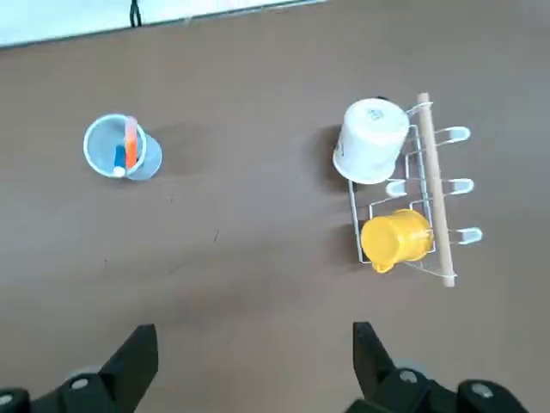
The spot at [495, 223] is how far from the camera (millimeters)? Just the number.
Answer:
598
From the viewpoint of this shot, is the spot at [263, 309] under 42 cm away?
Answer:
nope
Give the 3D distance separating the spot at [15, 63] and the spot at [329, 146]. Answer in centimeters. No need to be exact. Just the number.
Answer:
55
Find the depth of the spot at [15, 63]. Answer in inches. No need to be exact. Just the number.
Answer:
22
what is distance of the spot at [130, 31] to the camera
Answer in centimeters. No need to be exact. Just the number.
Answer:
57
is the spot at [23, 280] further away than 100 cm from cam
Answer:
nope
